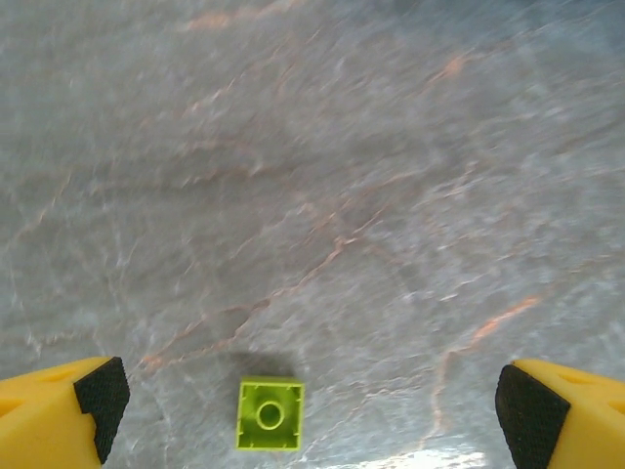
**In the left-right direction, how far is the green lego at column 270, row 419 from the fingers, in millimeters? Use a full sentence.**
Lining my fingers up with the green lego at column 270, row 419 takes a sideways move of 21 millimeters left.

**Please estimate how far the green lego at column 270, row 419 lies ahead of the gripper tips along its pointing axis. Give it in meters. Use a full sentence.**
Along the tool axis, the green lego at column 270, row 419 sits beyond the tool tip by 0.062 meters.

